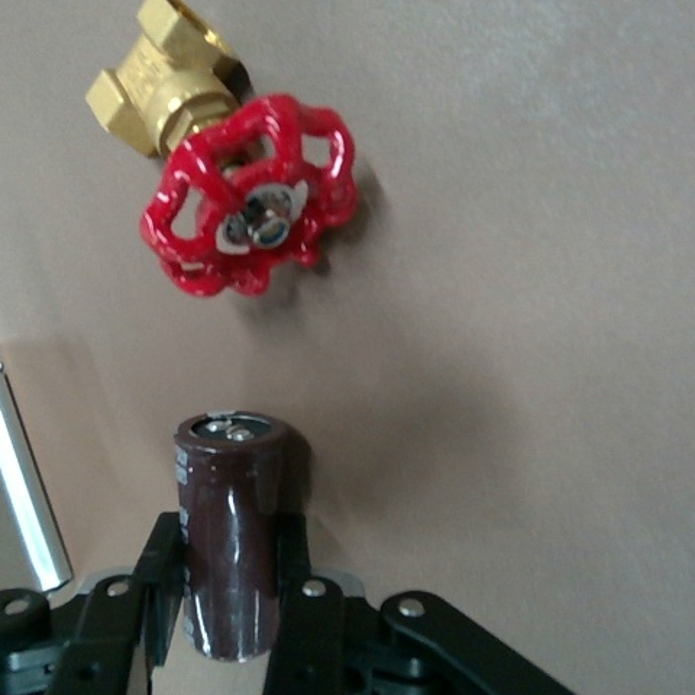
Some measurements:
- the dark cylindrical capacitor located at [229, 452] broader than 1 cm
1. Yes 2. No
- 1
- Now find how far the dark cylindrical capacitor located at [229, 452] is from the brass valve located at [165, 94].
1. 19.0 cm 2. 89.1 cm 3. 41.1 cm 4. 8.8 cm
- 4
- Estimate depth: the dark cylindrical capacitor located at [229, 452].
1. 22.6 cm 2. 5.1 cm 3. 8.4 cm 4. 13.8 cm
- 4
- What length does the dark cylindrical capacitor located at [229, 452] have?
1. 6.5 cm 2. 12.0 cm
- 1
